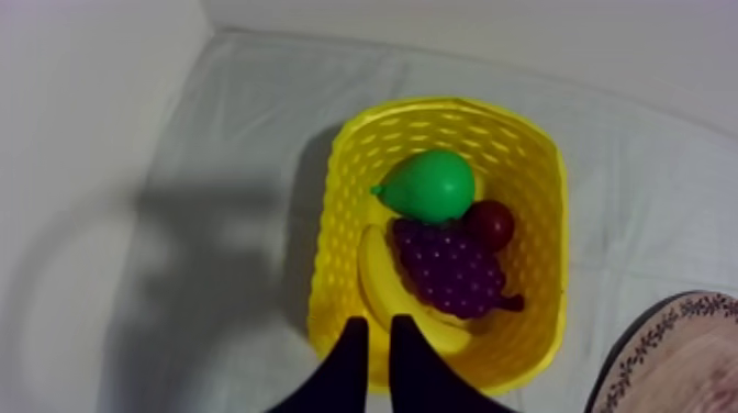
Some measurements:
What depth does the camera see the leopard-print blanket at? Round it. There isn't a leopard-print blanket in this view.
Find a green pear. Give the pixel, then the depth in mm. 431,185, 377 mm
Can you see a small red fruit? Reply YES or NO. YES
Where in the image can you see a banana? 382,280
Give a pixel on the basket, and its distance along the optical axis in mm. 328,220, 325 mm
